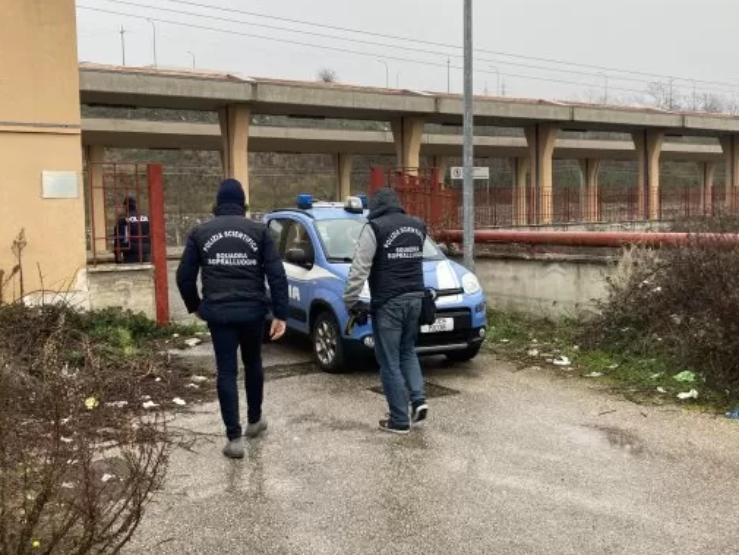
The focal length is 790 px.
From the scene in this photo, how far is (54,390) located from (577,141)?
44.4 m

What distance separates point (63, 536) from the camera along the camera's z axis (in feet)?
10.2

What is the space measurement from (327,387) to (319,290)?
1.22 metres

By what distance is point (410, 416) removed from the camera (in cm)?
647

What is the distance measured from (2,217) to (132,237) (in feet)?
5.67

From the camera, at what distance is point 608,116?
2920 cm

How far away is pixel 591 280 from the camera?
9977 millimetres

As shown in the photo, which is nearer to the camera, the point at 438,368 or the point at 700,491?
the point at 700,491

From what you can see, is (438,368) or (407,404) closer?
(407,404)

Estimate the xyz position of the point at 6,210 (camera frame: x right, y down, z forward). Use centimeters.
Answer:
(-416, -77, 916)

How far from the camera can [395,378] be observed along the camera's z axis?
6228mm

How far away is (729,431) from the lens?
20.2 feet

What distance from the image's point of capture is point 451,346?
320 inches

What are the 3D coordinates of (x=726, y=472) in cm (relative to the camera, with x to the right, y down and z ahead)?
(238, 130, 525)

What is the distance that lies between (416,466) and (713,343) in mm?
3446

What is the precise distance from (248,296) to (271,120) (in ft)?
118

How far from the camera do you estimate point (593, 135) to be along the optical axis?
2045 inches

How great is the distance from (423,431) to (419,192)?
7790 millimetres

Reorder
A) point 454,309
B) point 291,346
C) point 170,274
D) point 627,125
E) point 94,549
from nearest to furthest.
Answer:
point 94,549 → point 454,309 → point 291,346 → point 170,274 → point 627,125

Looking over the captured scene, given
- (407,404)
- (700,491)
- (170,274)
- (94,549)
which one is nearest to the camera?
(94,549)

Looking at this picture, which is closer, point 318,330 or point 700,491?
point 700,491

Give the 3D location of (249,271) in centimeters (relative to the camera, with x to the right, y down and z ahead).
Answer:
(-87, -4, 576)

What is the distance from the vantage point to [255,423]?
243 inches
